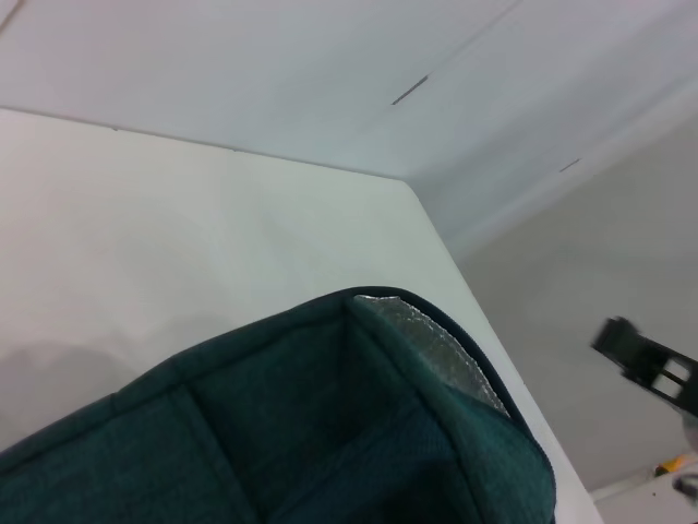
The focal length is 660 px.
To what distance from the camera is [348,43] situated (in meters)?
0.501

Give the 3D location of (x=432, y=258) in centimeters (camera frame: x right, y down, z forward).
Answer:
(11.2, -0.9, 82.3)

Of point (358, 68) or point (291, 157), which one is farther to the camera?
point (291, 157)

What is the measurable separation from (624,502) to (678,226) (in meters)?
0.588

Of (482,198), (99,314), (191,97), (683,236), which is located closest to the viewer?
(99,314)

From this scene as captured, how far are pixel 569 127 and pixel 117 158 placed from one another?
2.420 ft

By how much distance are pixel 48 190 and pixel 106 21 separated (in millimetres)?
102

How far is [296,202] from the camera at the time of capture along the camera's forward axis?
0.621 m

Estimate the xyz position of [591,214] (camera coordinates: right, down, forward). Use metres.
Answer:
(0.546, -0.111, 1.464)

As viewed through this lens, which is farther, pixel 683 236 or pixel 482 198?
pixel 683 236

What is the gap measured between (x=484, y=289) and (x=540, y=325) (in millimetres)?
151

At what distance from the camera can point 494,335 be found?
2.788 ft

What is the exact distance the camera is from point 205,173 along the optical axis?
52.8 cm

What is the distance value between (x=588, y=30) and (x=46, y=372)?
0.607m

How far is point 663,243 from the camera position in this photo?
55.84 inches

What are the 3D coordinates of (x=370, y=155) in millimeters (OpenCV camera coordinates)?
(31, -122, 738)

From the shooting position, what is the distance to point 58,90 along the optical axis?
404 millimetres

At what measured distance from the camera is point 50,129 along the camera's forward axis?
0.419 meters

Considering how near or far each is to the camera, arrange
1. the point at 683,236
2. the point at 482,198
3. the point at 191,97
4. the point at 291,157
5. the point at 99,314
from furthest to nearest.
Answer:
the point at 683,236
the point at 482,198
the point at 291,157
the point at 191,97
the point at 99,314

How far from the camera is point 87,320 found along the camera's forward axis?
1.184ft

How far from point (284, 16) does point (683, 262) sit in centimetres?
124.0

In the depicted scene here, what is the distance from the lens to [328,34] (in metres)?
0.479

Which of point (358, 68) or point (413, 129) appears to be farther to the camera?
point (413, 129)
